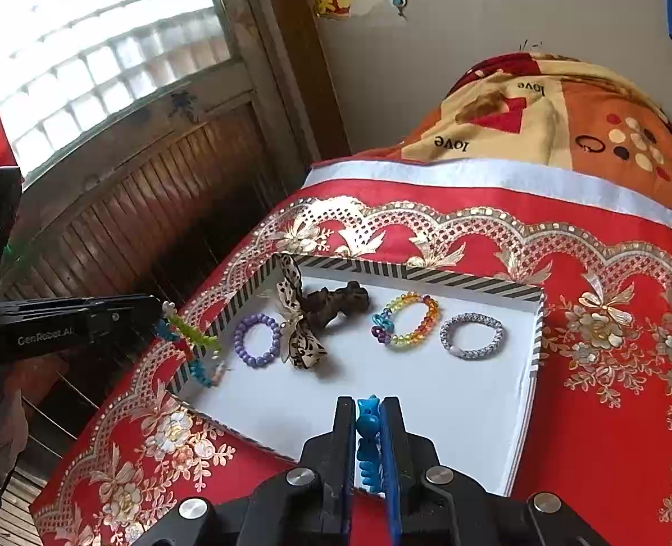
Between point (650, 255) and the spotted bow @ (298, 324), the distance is 16.6 in.
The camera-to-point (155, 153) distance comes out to 20.6 in.
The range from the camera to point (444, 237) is 16.3 in.
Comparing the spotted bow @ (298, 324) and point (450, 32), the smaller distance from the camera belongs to the spotted bow @ (298, 324).
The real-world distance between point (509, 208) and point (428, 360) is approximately 9.0 in.
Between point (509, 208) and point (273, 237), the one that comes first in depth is point (509, 208).
